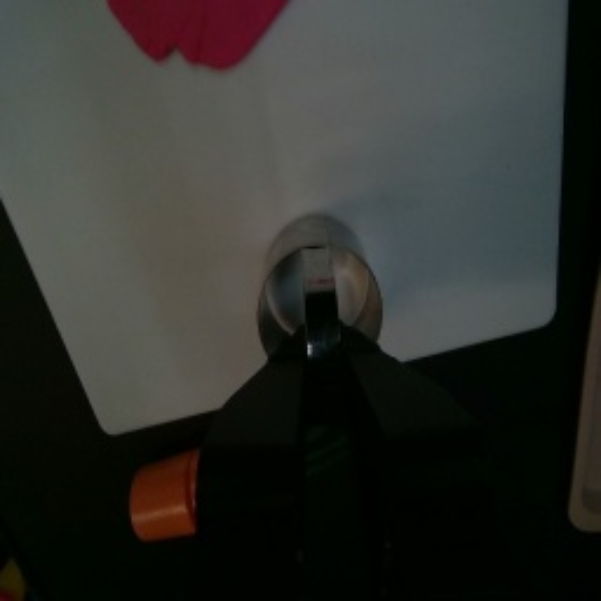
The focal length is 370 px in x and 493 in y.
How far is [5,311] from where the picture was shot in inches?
8.93

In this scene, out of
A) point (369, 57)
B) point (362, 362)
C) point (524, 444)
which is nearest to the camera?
point (362, 362)

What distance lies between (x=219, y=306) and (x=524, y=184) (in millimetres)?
179

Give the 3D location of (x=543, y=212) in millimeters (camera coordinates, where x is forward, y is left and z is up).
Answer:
(202, -135, 37)

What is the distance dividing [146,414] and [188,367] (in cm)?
4.1

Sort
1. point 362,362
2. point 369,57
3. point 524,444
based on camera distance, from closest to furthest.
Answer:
point 362,362 < point 369,57 < point 524,444

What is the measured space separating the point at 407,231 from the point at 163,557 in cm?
25.7

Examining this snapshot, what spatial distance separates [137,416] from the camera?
24.4 centimetres

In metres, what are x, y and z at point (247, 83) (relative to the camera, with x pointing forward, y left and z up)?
(0.186, 0.027, 0.083)

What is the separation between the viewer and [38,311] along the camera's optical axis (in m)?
0.225

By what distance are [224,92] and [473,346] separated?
0.598 ft

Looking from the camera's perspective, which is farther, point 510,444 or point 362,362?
point 510,444

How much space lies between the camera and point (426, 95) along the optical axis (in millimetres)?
186

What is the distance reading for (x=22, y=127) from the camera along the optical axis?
19.5cm

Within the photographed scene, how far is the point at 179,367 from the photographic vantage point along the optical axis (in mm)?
232

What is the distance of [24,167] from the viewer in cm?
20.1

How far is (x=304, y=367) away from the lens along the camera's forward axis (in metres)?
0.108

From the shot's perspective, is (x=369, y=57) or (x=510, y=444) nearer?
(x=369, y=57)

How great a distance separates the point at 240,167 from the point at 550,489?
0.269 meters

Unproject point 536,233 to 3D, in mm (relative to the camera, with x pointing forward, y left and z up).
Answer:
(205, -133, 28)

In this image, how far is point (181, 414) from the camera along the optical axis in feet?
0.799

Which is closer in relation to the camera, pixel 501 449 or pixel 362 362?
pixel 362 362

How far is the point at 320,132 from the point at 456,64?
7.2 cm
